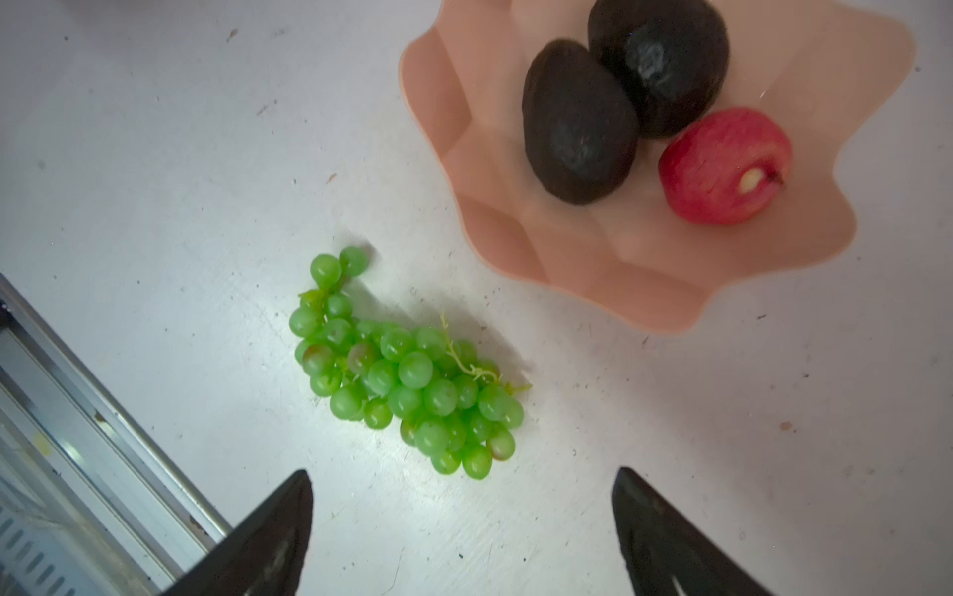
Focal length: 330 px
To spot the red apple near the end of an edge-to-edge sweep of the photo, should the sweep begin at the right or left edge? Answer: left
Of the two sideways gaps around the peach-pink fruit bowl at x=644, y=288, is the gap to the left border the larger one? Answer: yes
